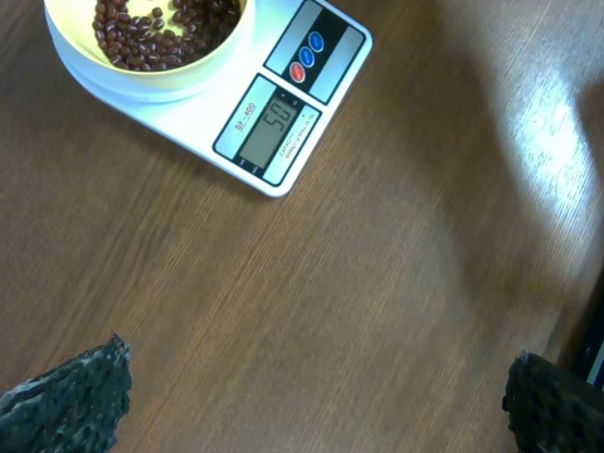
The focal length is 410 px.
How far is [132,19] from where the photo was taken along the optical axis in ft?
0.923

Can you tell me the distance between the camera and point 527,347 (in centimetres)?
30.7

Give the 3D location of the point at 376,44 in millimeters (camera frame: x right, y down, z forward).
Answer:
(62, -150, 333)

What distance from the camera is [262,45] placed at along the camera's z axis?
1.001ft

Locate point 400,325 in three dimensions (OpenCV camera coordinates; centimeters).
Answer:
(7.5, 7.5, 30.5)

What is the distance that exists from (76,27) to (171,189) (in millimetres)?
117

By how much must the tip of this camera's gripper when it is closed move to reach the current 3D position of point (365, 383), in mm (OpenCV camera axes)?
(43, 82, 204)

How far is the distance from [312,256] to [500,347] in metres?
0.162

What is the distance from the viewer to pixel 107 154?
314 mm

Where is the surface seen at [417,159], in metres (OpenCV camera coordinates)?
(0.092, -0.054, 0.322)

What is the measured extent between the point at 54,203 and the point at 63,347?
104 mm

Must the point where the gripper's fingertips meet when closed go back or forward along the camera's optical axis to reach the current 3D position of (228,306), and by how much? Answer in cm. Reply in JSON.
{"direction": "forward", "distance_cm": 20.8}

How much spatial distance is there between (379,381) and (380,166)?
6.45 inches

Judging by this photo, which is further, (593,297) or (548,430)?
(593,297)

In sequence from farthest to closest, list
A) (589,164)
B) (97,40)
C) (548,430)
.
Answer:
(589,164) > (97,40) > (548,430)

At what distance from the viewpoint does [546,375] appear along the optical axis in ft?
0.269

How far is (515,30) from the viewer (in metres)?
0.340

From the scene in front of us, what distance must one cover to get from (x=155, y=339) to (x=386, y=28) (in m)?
0.304

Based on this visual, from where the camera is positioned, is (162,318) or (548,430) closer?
(548,430)

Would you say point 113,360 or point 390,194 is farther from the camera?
point 390,194

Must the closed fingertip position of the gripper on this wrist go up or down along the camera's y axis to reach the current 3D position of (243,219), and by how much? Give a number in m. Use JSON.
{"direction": "up", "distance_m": 0.039}

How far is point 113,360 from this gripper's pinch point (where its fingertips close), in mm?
46

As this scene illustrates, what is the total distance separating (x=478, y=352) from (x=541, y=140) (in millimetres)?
183

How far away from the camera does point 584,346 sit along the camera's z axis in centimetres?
30.4

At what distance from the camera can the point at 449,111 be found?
32.8cm

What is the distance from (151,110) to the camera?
0.296m

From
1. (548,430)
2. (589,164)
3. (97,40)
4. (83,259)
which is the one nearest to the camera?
(548,430)
